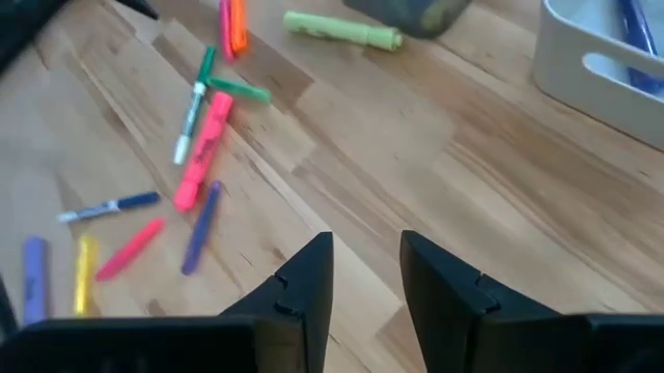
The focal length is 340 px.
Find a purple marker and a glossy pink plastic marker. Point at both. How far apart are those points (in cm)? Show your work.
Purple marker: at (199, 234), depth ≈ 30.7 cm
Glossy pink plastic marker: at (209, 139), depth ≈ 32.4 cm
Offset in the image plane ≈ 9.0 cm
Depth offset = 32.4 - 30.7 = 1.7 cm
Total distance = sqrt(offset in the image plane^2 + depth offset^2) = sqrt(9.0^2 + 1.7^2) = 9.2 cm
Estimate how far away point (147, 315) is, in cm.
31.0
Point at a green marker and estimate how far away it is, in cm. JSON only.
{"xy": [384, 37], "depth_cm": 29.0}
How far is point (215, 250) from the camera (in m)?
0.30
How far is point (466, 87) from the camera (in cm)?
26.9
